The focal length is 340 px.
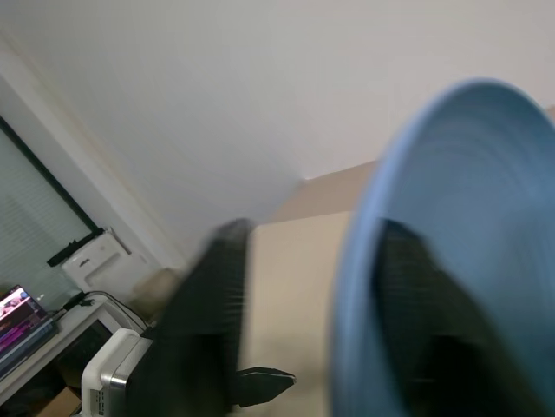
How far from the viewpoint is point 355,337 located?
0.243 ft

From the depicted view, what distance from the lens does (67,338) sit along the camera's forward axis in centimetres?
115.5

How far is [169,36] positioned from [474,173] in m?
0.879

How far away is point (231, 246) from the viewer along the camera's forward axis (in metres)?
0.078

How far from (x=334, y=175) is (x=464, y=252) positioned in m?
0.707

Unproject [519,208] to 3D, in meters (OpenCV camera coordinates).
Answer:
(0.111, 0.000, 0.154)

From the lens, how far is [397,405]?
0.069 metres

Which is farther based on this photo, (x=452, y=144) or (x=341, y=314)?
(x=452, y=144)

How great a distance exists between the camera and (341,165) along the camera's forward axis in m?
0.807

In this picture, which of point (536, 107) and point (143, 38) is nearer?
point (536, 107)

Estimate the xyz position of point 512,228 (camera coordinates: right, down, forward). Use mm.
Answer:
(107, 9, 152)

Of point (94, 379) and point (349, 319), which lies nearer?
point (349, 319)

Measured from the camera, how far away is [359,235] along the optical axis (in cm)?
7.8

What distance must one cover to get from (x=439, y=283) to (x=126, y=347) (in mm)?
209

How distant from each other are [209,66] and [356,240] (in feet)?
2.793

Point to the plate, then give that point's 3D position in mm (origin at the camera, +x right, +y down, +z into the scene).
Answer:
(486,199), at (91, -4, 144)

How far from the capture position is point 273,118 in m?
0.825

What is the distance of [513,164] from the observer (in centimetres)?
14.9
